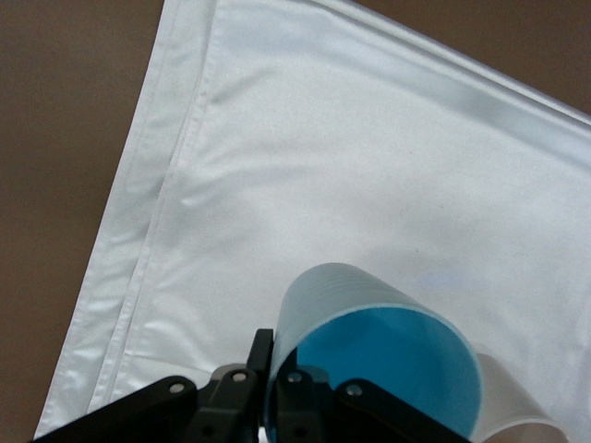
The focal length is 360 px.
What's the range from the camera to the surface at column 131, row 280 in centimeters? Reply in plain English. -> I'd say 33.7 cm.
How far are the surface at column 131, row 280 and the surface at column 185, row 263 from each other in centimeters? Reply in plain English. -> That's roughly 5.4 cm.
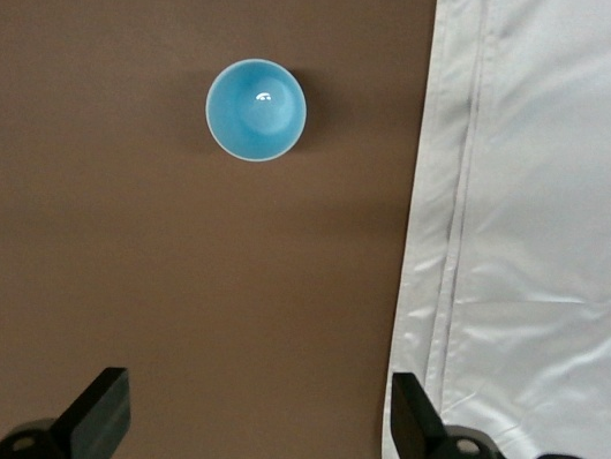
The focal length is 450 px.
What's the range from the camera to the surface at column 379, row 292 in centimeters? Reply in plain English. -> I'd say 47.1 cm.
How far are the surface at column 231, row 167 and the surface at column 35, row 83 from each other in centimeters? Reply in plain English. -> That's roughly 20.2 cm.
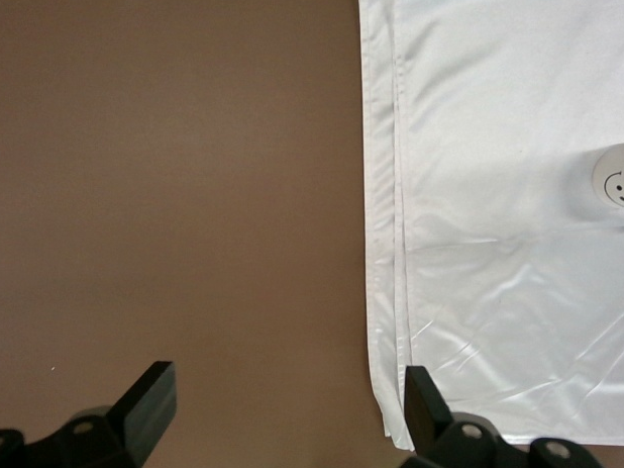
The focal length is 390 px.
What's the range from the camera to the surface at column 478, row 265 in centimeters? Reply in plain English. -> I'd say 55.8 cm.
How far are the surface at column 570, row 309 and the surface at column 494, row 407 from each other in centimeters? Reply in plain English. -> That's roughly 19.0 cm.
